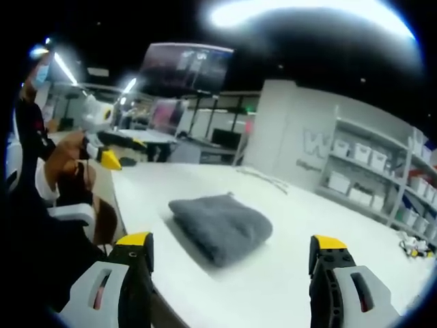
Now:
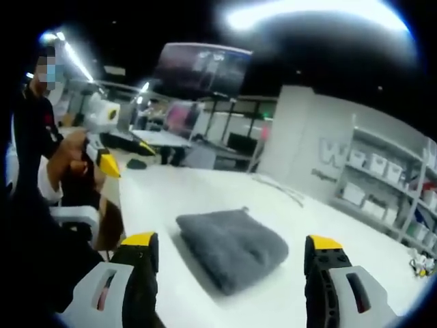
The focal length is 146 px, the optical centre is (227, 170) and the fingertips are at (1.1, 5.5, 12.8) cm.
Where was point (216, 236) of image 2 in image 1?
[206, 217]
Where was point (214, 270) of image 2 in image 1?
[206, 243]
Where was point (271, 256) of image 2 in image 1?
[256, 231]
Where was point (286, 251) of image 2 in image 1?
[270, 228]
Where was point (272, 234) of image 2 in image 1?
[256, 213]
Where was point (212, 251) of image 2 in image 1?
[202, 228]
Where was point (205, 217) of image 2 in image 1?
[195, 202]
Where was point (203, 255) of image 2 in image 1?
[194, 233]
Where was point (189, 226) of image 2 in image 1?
[181, 209]
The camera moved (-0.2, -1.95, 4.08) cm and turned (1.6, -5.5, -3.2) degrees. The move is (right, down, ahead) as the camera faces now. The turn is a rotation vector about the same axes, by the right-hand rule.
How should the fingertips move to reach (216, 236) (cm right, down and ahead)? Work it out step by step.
In image 1: (206, 217)
Lens distortion: too large to triangulate
Depth: about 24.3 cm
Right of the camera: about -1.9 cm
Down from the camera: about 12.0 cm
From the fingertips = (right, down, depth) - fingertips = (-1.9, 12.0, 24.3) - (1.1, 5.5, 12.8) = (-3.0, 6.5, 11.5) cm
Would the fingertips close on that exact spot? no
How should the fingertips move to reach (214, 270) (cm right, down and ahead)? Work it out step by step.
In image 1: (206, 243)
Lens distortion: too large to triangulate
Depth: about 17.5 cm
Right of the camera: about -1.8 cm
Down from the camera: about 14.5 cm
From the fingertips = (right, down, depth) - fingertips = (-1.8, 14.5, 17.5) - (1.1, 5.5, 12.8) = (-2.9, 9.0, 4.7) cm
Would the fingertips close on that exact spot? no
